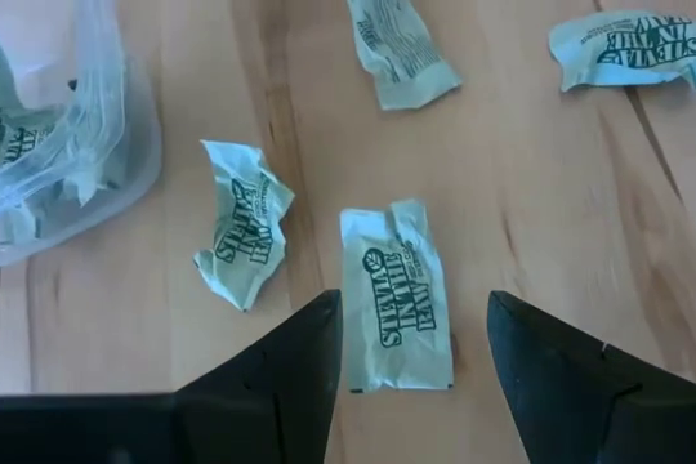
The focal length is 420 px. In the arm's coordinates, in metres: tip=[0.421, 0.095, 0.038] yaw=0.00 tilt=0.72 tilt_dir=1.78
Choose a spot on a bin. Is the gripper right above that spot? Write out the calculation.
Bin: at (105, 155)
Going straight down, the gripper lands at: (424, 321)
Offset right in the picture ≈ -0.090 m
Offset up in the picture ≈ 0.045 m
Picture right, in the arm's axes = (cos(yaw), sin(yaw)) = (cos(0.00), sin(0.00)) = (1.000, 0.000)
Picture up, in the arm's axes = (-sin(yaw), cos(yaw)) = (0.000, 1.000)
Move = offset right · picture right + offset up · picture up = -0.090 · (1.000, 0.000) + 0.045 · (0.000, 1.000) = (-0.090, 0.045) m
New position = tip + move = (0.421, 0.095) + (-0.090, 0.045) = (0.331, 0.140) m
Distance to move = √((-0.090)² + 0.045²) = 0.101 m
Lined up (within 0.02 m)? 0.101 ≥ 0.02, so no
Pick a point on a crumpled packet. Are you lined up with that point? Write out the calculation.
Crumpled packet: at (245, 222)
Going straight down, the gripper lands at: (424, 321)
Offset right in the picture ≈ -0.060 m
Offset up in the picture ≈ 0.035 m
Picture right, in the arm's axes = (cos(yaw), sin(yaw)) = (cos(0.00), sin(0.00)) = (1.000, 0.000)
Picture up, in the arm's axes = (-sin(yaw), cos(yaw)) = (0.000, 1.000)
Move = offset right · picture right + offset up · picture up = -0.060 · (1.000, 0.000) + 0.035 · (0.000, 1.000) = (-0.060, 0.035) m
New position = tip + move = (0.421, 0.095) + (-0.060, 0.035) = (0.361, 0.130) m
Distance to move = √((-0.060)² + 0.035²) = 0.069 m
Lined up (within 0.02 m)? 0.069 ≥ 0.02, so no
